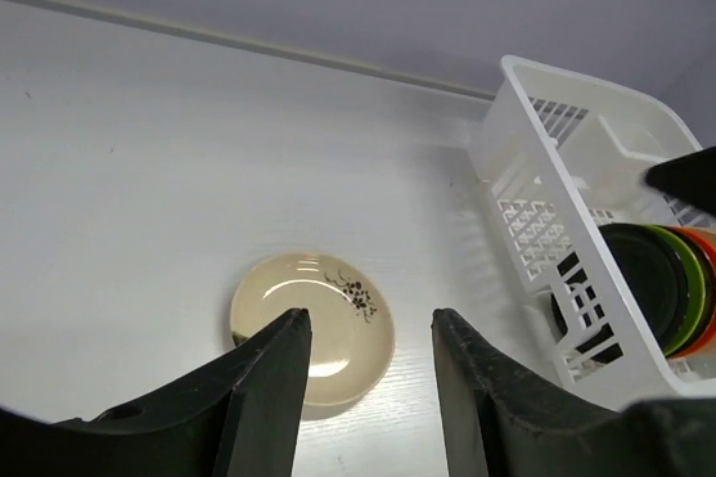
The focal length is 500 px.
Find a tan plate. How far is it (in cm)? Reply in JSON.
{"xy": [352, 328], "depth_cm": 46.7}
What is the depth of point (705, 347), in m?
0.498
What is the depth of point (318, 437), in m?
0.404
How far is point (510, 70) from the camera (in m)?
0.570
